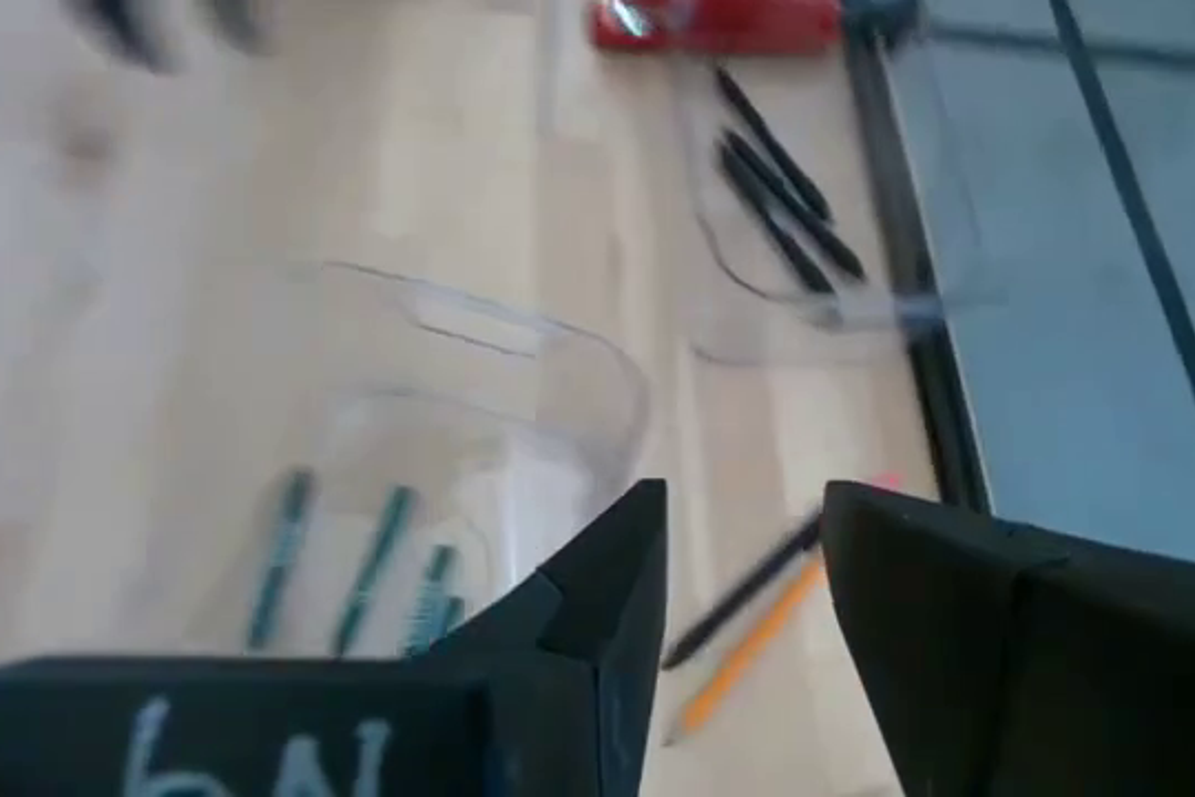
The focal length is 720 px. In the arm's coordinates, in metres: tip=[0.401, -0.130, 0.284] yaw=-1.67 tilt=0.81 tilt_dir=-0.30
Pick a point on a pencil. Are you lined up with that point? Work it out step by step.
Pencil: at (704, 705)
Spot straight below the gripper: (583, 664)
Gap right in the picture ~ 0.064 m
Gap up in the picture ~ -0.019 m
Picture right, in the arm's axes = (cos(yaw), sin(yaw)) = (cos(-1.67), sin(-1.67)) = (-0.099, -0.995)
Picture up, in the arm's axes = (-sin(yaw), cos(yaw)) = (0.995, -0.099)
Move = gap right * picture right + gap up * picture up = 0.064 * (-0.099, -0.995) + (-0.019) * (0.995, -0.099) = (-0.025, -0.062) m
New position = tip + move = (0.401, -0.130) + (-0.025, -0.062) = (0.376, -0.192) m
Length of the move = sqrt((-0.025)**2 + (-0.062)**2) = 0.067 m
Lined up (within 0.02 m)? 0.067 >= 0.02, so no
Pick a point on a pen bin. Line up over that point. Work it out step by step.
Pen bin: at (762, 322)
Spot straight below the gripper: (583, 664)
Gap right in the picture ~ 0.103 m
Gap up in the picture ~ 0.212 m
Picture right, in the arm's axes = (cos(yaw), sin(yaw)) = (cos(-1.67), sin(-1.67)) = (-0.099, -0.995)
Picture up, in the arm's axes = (-sin(yaw), cos(yaw)) = (0.995, -0.099)
Move = gap right * picture right + gap up * picture up = 0.103 * (-0.099, -0.995) + 0.212 * (0.995, -0.099) = (0.201, -0.123) m
New position = tip + move = (0.401, -0.130) + (0.201, -0.123) = (0.602, -0.253) m
Length of the move = sqrt(0.201**2 + (-0.123)**2) = 0.236 m
Lined up to begin with (within 0.02 m)? 0.236 >= 0.02, so no
